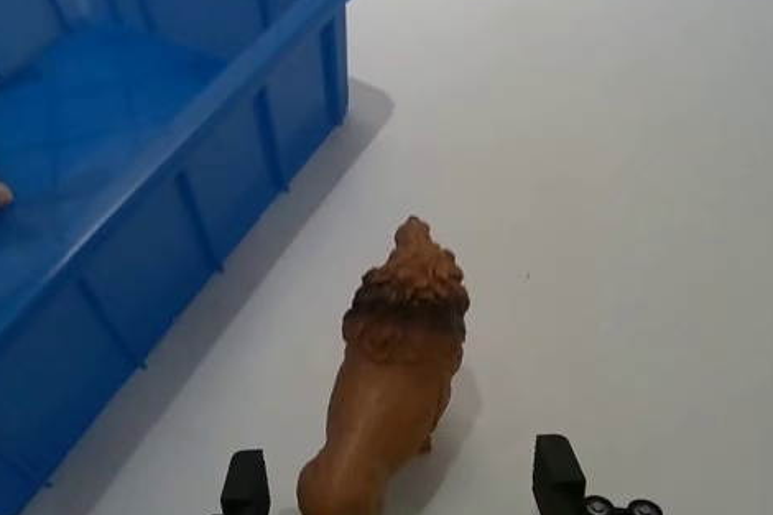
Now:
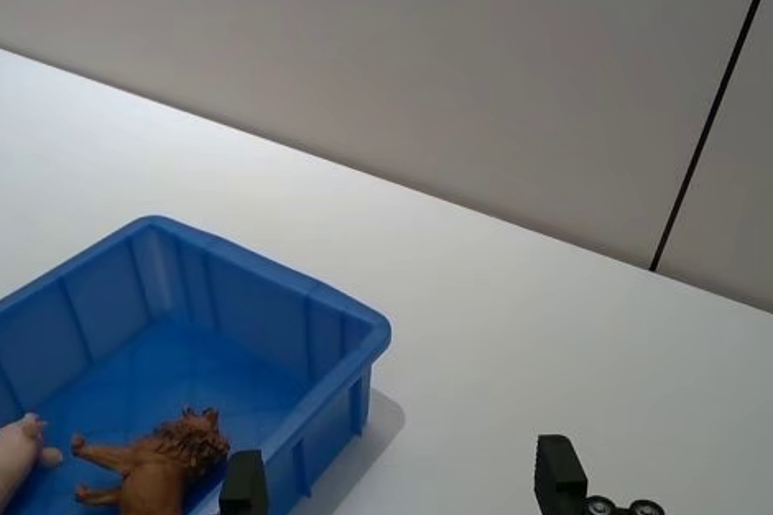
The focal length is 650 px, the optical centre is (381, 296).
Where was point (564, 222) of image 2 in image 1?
out of view
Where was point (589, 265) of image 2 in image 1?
out of view
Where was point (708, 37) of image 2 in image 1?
out of view
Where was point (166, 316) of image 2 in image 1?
[86, 24]
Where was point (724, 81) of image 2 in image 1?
out of view
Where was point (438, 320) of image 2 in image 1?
[422, 3]
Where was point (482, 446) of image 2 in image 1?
[489, 127]
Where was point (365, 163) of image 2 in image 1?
out of view
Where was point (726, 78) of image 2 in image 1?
out of view
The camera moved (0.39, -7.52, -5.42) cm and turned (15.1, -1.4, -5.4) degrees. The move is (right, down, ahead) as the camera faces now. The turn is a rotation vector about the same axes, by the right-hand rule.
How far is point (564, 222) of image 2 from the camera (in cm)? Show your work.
In image 1: out of view, so can't triangulate
Estimated depth ≈ 50.8 cm
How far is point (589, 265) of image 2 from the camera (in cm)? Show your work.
In image 1: out of view, so can't triangulate
Estimated depth ≈ 48.4 cm
